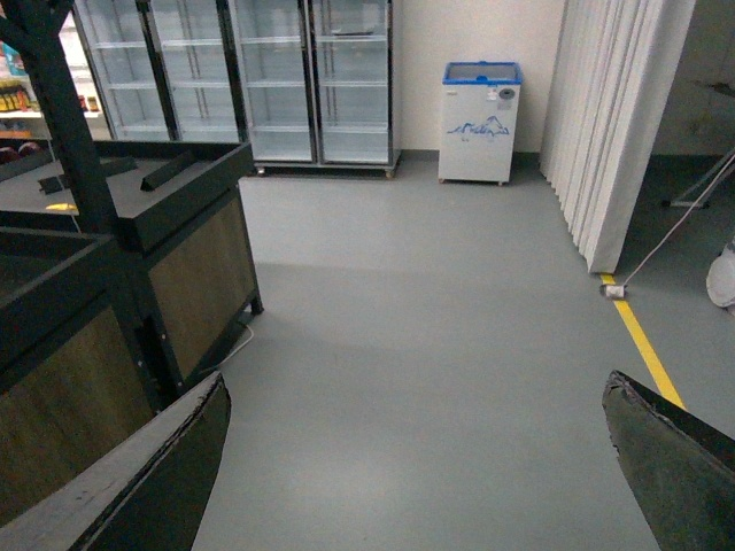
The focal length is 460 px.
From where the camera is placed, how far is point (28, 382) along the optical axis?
31.01 inches

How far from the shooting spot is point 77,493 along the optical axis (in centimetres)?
6.6

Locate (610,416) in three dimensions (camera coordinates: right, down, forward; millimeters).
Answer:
(52, 29, 98)

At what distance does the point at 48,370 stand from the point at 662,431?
989 mm

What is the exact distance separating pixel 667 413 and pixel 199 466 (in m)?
0.087

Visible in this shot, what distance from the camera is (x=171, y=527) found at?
0.255ft

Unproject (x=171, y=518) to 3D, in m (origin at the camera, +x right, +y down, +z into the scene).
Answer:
(-0.034, 0.041, 0.078)

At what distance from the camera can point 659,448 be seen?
82 mm

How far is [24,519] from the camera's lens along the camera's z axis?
0.062 meters

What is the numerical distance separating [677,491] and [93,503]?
9.3 cm

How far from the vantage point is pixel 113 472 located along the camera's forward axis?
69mm

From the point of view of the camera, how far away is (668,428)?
0.079m

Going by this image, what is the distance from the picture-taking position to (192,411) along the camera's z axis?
0.084 metres

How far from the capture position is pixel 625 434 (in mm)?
91

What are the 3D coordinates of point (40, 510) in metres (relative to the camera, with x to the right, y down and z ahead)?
(-0.046, 0.032, 0.064)
